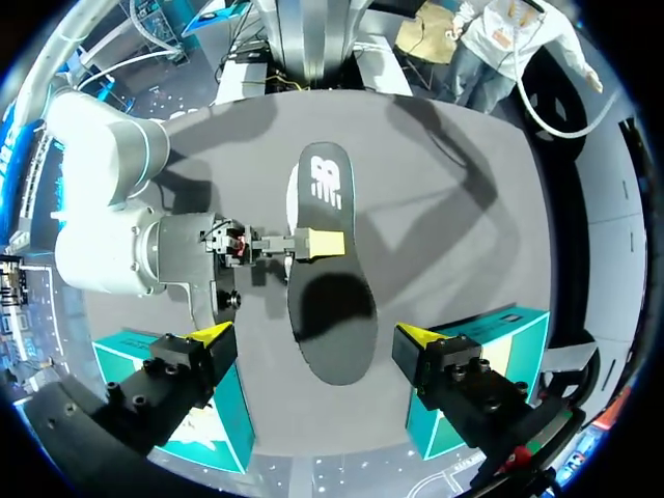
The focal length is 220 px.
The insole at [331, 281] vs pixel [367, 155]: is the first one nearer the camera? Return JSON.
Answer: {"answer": true}
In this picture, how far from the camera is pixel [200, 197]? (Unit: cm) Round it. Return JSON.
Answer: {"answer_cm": 43}
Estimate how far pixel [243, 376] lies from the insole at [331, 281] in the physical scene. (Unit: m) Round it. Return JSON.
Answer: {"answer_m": 0.38}
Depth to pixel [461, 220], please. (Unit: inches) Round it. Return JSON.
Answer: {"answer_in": 18}
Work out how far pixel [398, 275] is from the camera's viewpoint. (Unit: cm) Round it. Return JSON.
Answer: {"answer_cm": 44}
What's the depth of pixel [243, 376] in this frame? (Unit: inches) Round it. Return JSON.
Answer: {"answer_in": 16}
